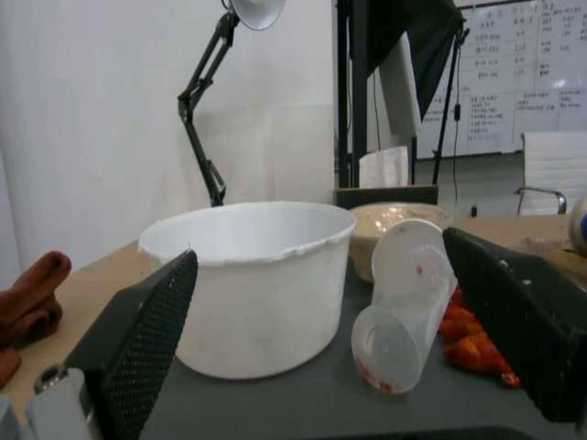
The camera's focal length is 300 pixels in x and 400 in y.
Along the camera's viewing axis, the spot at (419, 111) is 124.1 centimeters out.
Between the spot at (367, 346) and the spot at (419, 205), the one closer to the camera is the spot at (367, 346).
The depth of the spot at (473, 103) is 242.1 centimeters.
